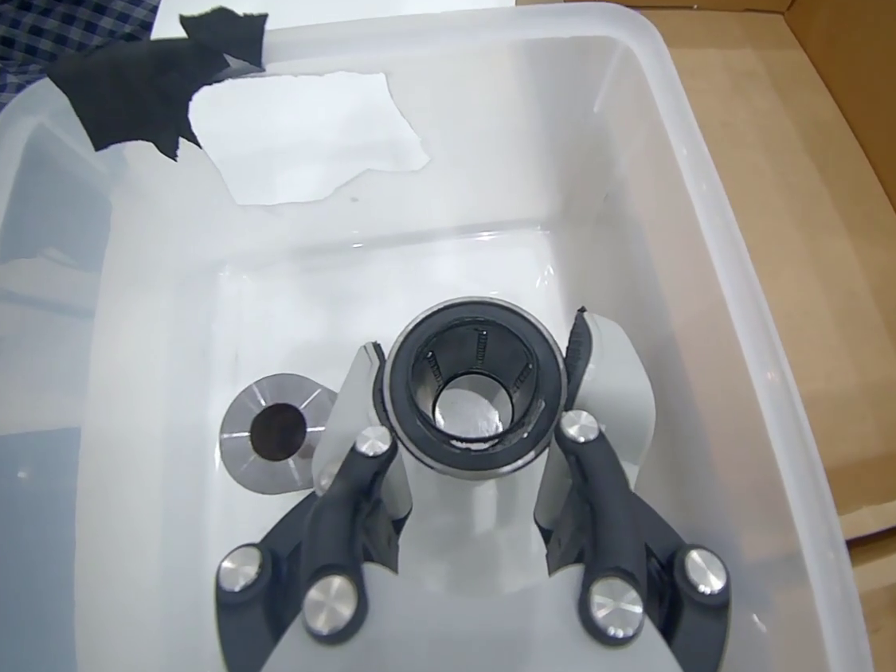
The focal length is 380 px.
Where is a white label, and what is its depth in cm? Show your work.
Pixel: (305, 138)
Endpoints: (207, 151), (403, 117)
Apparent size = √((403 − 207)² + (151 − 117)²) = 199 px
Physical size ≈ 7.0 cm
Depth = focal length × physical size ÷ apparent size = 380 × 7.0 ÷ 199 = 13.4 cm
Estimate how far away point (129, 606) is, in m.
0.144
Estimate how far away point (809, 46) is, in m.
0.242
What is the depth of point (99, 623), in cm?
14.1
